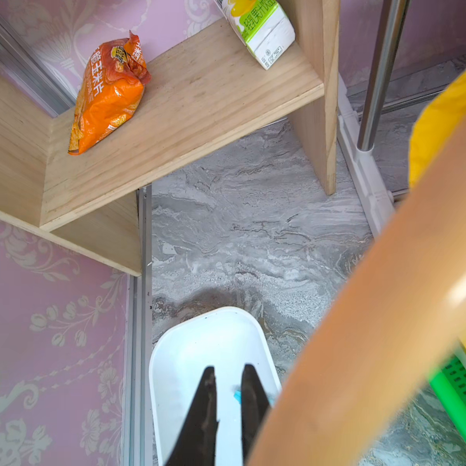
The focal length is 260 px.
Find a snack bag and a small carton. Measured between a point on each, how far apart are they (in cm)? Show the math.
Snack bag: at (105, 93), depth: about 30.3 cm
Small carton: at (259, 28), depth: about 26.1 cm
Gap across the image: about 17.8 cm
Depth gap = 30.3 - 26.1 = 4.2 cm
Distance = sqrt(gap across the image^2 + depth gap^2) = sqrt(17.8^2 + 4.2^2) = 18.3 cm
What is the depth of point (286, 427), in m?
0.067
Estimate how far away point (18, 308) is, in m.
0.329
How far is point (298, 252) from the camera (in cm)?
42.5
